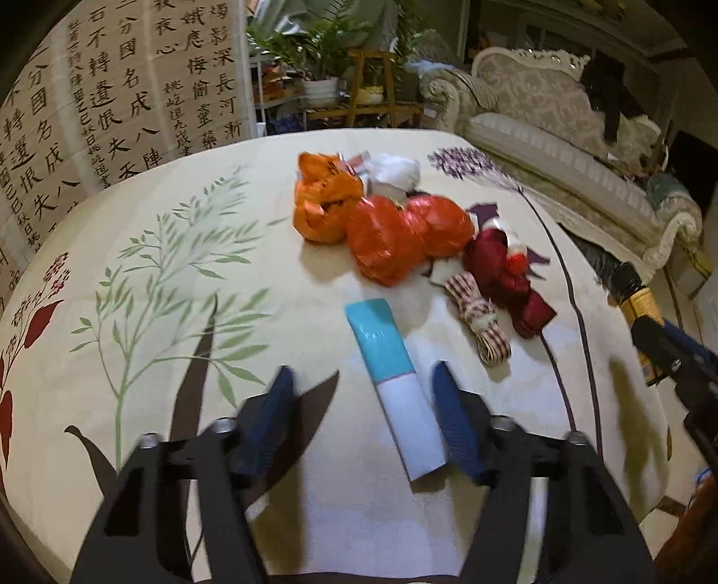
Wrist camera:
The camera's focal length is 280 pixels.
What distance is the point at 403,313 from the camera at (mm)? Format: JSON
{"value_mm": 153}

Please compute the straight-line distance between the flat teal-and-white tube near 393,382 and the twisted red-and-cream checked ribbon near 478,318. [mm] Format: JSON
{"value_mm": 56}

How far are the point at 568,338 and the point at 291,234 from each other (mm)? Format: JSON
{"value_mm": 207}

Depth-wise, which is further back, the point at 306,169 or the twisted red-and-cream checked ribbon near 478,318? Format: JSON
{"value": "point at 306,169"}

